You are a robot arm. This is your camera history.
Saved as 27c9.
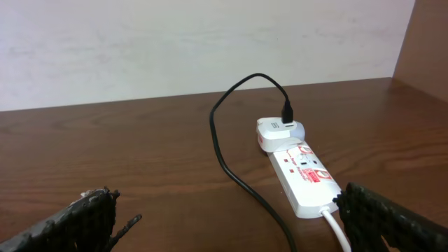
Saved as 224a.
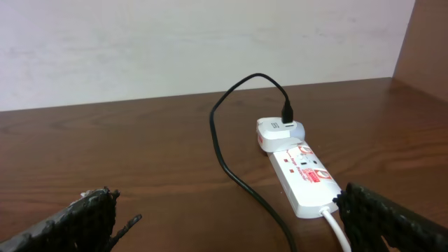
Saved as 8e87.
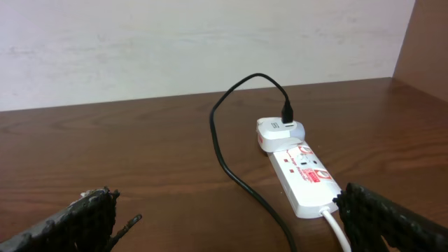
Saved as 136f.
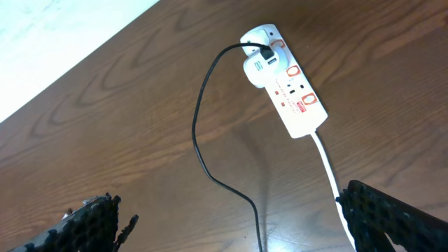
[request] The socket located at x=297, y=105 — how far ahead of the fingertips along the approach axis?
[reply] 276 mm
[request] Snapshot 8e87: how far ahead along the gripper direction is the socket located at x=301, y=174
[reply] 181 mm
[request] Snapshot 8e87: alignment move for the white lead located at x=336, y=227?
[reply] 126 mm right, 136 mm down
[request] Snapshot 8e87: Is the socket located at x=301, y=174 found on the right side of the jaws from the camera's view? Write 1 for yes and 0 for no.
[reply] 1
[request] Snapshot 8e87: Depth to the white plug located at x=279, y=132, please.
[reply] 344 mm
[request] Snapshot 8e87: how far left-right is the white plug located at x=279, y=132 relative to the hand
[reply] 84 mm right
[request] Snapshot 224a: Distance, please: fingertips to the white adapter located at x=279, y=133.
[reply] 263 mm
